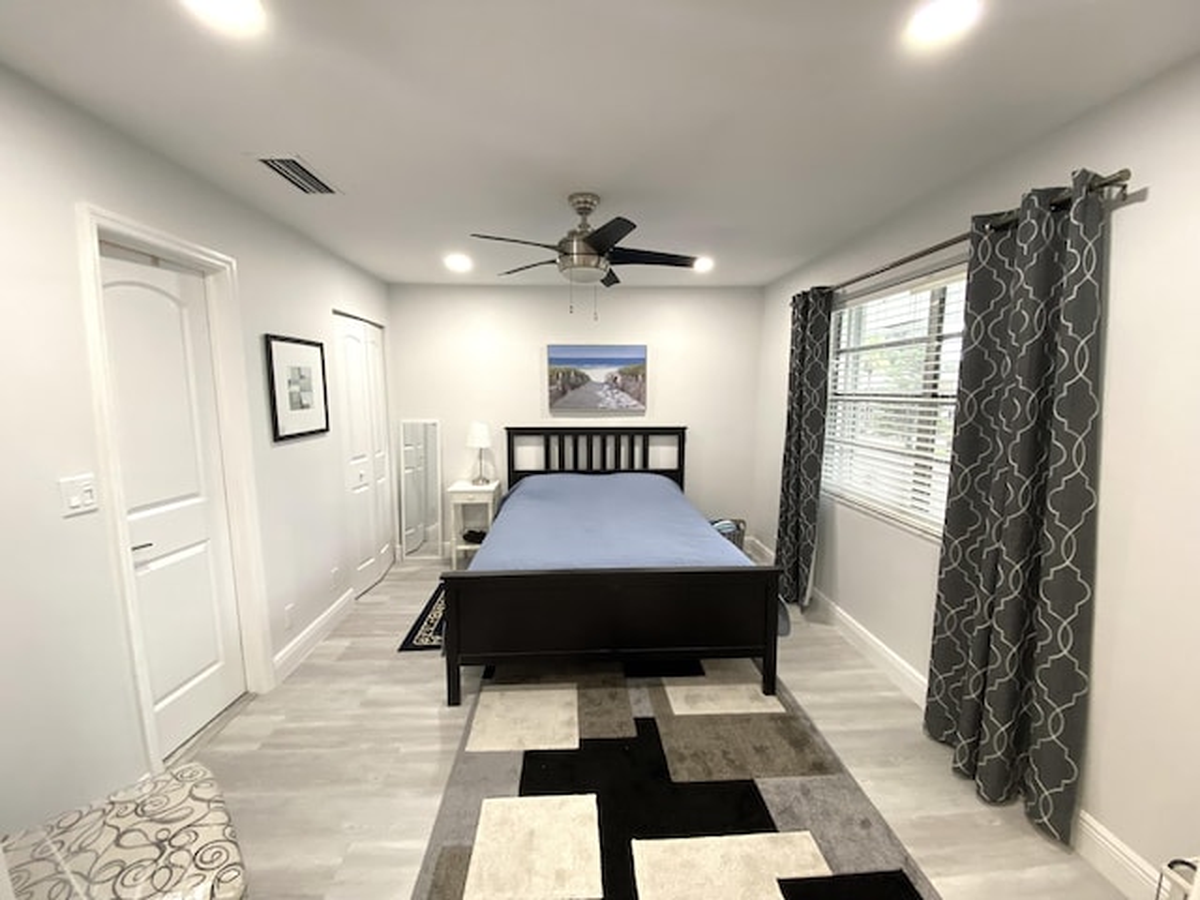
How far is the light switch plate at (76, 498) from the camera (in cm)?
161.4
